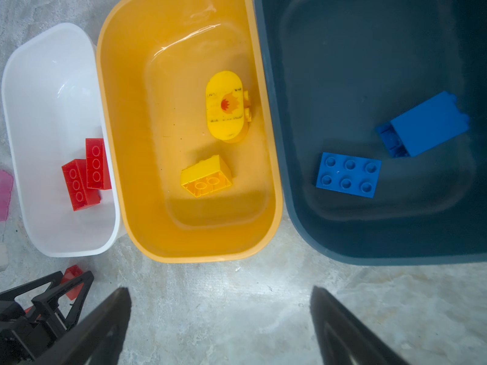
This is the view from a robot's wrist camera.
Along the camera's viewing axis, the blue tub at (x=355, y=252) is 15.4 centimetres out.
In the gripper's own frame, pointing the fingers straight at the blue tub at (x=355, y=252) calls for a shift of 10.2 centimetres to the right and 2.6 centimetres down.
